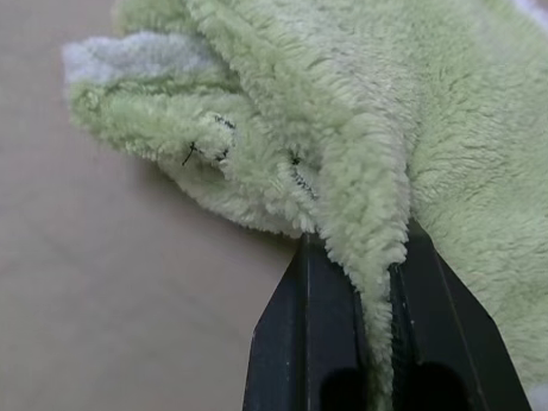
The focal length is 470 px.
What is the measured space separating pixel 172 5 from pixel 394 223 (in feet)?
0.193

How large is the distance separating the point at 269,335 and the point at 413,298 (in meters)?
0.020

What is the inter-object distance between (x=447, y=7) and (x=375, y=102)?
0.048 meters

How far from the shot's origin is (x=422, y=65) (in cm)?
10.1

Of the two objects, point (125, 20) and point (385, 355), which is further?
point (125, 20)

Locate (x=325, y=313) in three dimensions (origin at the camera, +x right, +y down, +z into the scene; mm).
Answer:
(7, 15, 63)

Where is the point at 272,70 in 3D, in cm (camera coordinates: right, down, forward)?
(0.0, -2.3, 7.9)

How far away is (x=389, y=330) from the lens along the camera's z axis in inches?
2.61

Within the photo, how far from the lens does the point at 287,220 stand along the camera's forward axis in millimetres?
89

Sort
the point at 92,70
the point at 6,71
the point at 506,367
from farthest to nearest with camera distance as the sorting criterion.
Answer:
the point at 6,71
the point at 92,70
the point at 506,367

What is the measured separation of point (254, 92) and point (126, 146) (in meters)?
0.027

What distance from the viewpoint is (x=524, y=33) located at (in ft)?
0.373

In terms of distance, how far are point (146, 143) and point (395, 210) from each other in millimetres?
48

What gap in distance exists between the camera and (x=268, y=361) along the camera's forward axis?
0.061 m

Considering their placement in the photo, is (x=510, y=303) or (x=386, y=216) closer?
(x=386, y=216)

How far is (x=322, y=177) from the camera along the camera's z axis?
0.244 feet

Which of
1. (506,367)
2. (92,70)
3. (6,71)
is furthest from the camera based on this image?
(6,71)

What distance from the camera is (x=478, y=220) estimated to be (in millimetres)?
96

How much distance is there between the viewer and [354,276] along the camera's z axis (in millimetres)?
67

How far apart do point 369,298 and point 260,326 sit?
16 millimetres

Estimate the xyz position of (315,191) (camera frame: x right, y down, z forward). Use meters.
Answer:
(0.007, -0.002, 0.078)

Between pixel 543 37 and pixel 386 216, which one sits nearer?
pixel 386 216

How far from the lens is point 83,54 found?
0.294 ft
